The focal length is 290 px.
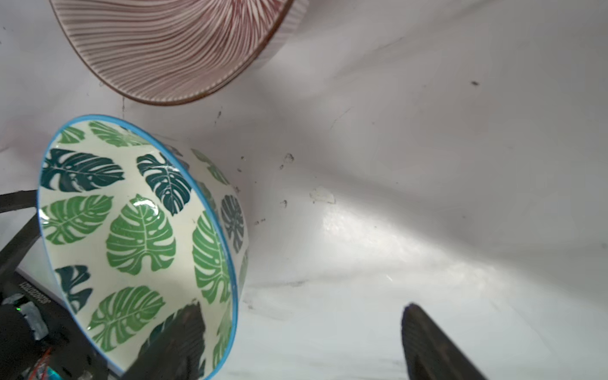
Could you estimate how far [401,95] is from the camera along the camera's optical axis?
4.69 inches

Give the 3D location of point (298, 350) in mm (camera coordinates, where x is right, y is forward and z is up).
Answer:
(-4, 180, -87)

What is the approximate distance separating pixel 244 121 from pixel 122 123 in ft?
0.193

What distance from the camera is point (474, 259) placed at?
0.128 m

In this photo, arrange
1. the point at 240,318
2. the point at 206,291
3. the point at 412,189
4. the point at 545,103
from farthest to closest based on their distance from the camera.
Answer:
1. the point at 240,318
2. the point at 206,291
3. the point at 412,189
4. the point at 545,103

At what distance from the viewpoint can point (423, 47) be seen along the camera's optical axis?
111 mm

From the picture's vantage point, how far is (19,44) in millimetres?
211

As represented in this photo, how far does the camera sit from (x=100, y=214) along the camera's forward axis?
168 millimetres

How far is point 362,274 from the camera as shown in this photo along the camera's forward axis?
0.493 feet

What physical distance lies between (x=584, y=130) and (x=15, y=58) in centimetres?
35.7

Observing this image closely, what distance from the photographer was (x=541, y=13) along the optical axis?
0.095 metres

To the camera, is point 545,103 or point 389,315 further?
point 389,315

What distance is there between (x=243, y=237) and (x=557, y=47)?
5.35 inches

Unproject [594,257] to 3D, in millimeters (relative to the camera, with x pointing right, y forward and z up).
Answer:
(106, 111, -23)

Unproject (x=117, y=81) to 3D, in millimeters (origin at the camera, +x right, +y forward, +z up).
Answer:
(-67, 100, 37)

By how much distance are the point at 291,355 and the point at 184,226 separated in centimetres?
9.6

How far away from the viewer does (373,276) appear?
0.148m

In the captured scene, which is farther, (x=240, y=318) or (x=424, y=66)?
(x=240, y=318)

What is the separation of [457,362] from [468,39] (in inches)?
3.91

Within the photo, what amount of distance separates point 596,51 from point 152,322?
22.8 centimetres

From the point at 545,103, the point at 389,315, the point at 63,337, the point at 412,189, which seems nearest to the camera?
the point at 545,103

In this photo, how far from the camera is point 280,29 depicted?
7.3 cm
